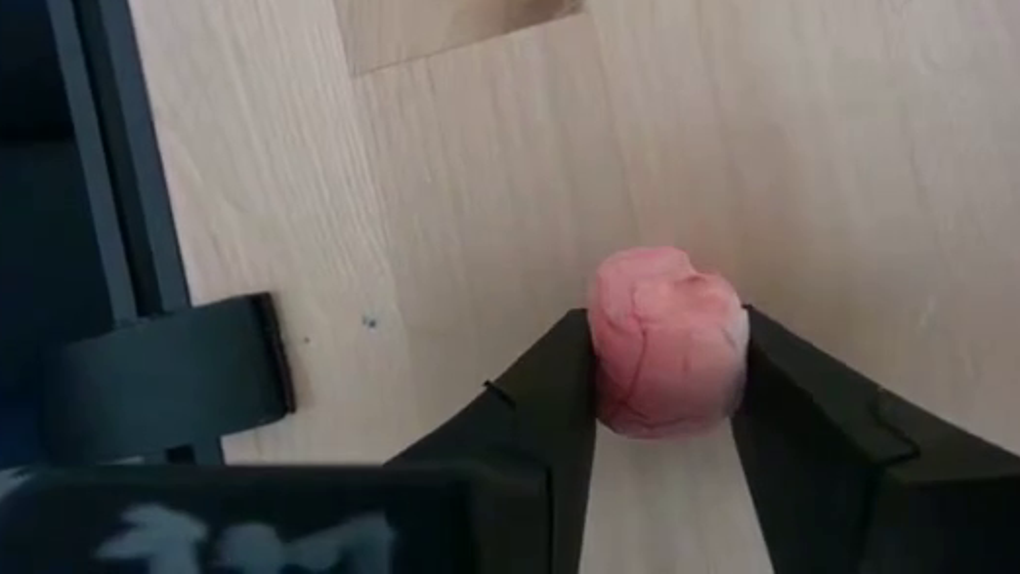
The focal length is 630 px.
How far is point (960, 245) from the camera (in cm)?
9.3
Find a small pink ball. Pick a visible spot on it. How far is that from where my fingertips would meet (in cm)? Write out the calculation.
Where the fingertips would meet: pixel (659, 333), depth ≈ 10.9 cm
Small pink ball: pixel (667, 317), depth ≈ 8.2 cm
Ahead = object depth − fingertip depth = 8.2 − 10.9 = -2.7 cm
Right of the fingertips ≈ -0.2 cm
Down from the fingertips ≈ -0.7 cm
Straight-line distance = √(ahead² + right² + down²) = √((-2.7)² + (-0.2)² + (-0.7)²) = 2.8 cm
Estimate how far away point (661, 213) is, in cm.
9.8
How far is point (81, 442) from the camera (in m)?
0.104
